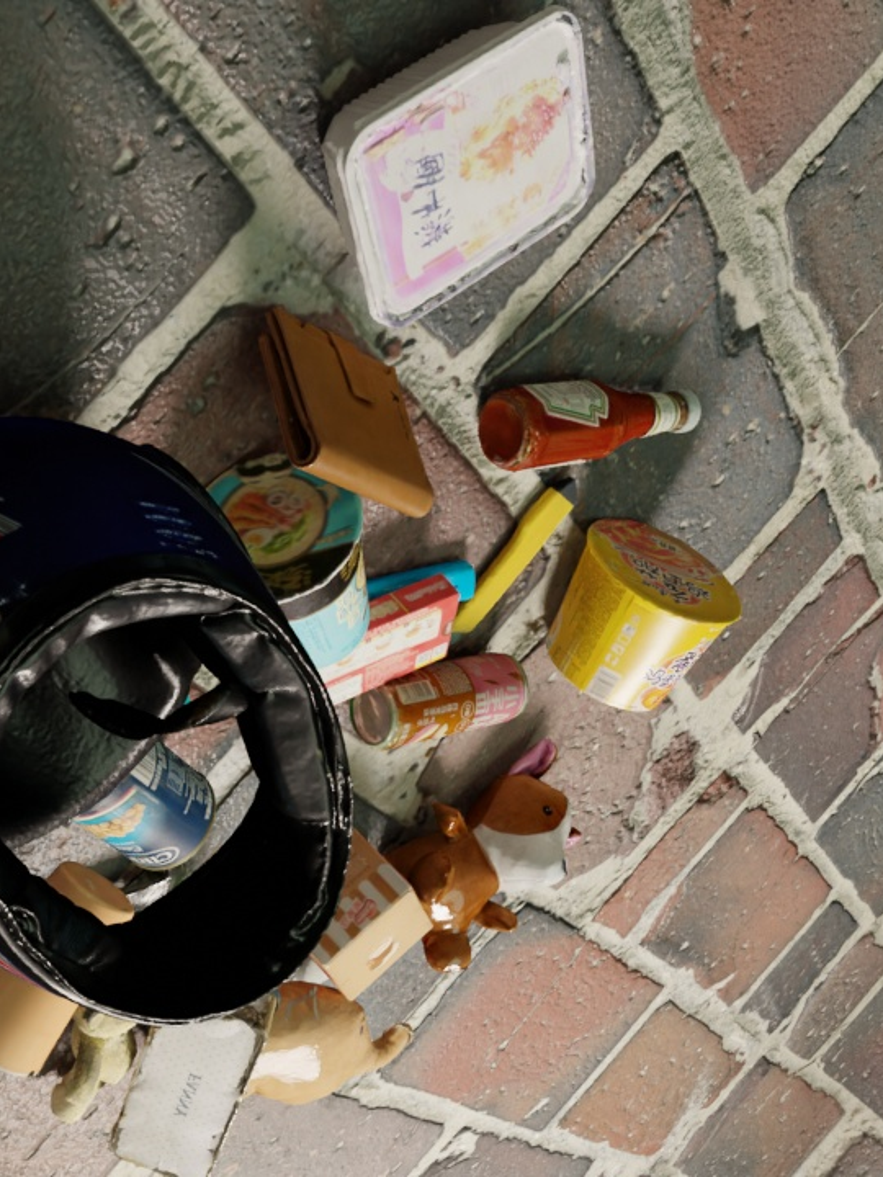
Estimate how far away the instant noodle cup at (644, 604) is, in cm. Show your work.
Edges: (688, 545), (566, 679)
Real size parallel to the image plane: about 14.8 cm
Apparent size = sqrt((688 - 566)^2 + (679 - 545)^2) = 181 px
Focal length: about 1500 px
Depth = focal length * real size / apparent size = 1500 * 14.8 / 181 = 122.7 cm
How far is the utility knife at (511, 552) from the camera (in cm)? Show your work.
Edges: (572, 478), (452, 633)
Real size parallel to the image plane: about 15.2 cm
Apparent size = sqrt((572 - 452)^2 + (633 - 478)^2) = 196 px
Depth = focal length * real size / apparent size = 1500 * 15.2 / 196 = 116.3 cm
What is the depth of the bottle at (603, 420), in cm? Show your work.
Edges: (478, 435), (701, 403)
Real size parallel to the image plane: about 16.5 cm
Apparent size = sqrt((701 - 478)^2 + (435 - 403)^2) = 225 px
Depth = focal length * real size / apparent size = 1500 * 16.5 / 225 = 110.0 cm
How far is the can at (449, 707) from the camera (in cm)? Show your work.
Edges: (351, 721), (525, 676)
Real size parallel to the image plane: about 14.0 cm
Apparent size = sqrt((525 - 351)^2 + (721 - 676)^2) = 180 px
Depth = focal length * real size / apparent size = 1500 * 14.0 / 180 = 116.7 cm
